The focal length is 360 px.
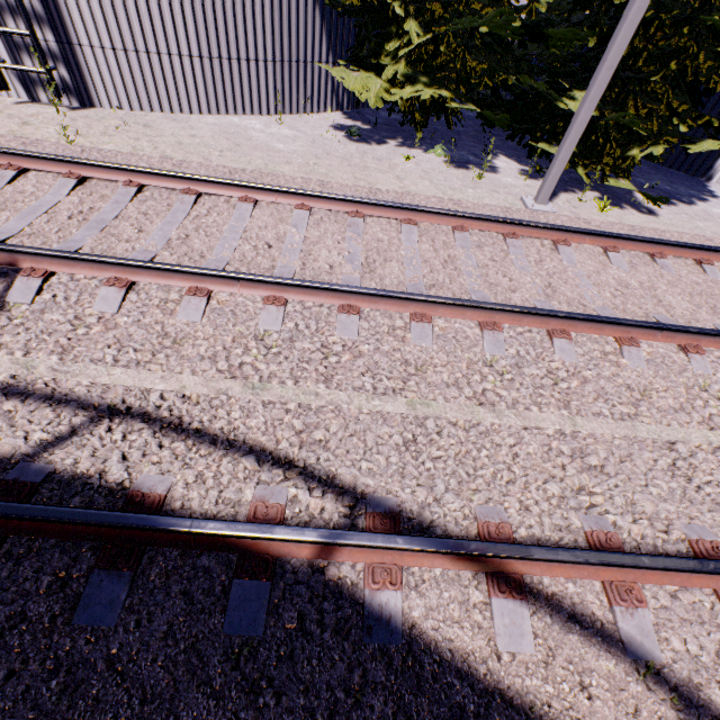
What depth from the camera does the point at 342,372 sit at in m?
3.39

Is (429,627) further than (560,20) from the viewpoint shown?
No

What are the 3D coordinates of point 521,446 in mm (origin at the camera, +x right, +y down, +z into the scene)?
(1379, 735, 3076)

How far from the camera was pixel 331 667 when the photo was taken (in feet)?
6.28

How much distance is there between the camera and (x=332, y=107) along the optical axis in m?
8.97

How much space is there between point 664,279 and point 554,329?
2.67m

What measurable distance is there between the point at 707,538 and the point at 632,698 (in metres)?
1.31

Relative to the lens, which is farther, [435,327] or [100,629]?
[435,327]

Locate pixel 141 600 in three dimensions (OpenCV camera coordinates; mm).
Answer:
(-1214, 1332, 1997)

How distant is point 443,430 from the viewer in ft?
10.2

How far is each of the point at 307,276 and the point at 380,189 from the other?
121 inches

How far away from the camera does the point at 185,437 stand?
272cm

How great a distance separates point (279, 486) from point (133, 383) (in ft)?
5.47

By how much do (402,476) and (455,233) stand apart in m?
3.82

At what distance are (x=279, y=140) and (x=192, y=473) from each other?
716 cm

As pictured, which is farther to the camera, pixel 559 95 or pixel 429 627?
pixel 559 95

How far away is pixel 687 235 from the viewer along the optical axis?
649cm

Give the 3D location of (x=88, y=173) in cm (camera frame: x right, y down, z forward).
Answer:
(-372, -255, 493)

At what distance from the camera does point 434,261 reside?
15.5 feet

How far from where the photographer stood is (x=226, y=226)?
4.65 metres

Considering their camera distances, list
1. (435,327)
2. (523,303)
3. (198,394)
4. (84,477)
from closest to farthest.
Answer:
(84,477) < (198,394) < (435,327) < (523,303)

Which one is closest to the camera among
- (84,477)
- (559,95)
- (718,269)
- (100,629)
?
(100,629)

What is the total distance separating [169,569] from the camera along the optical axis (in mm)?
2104
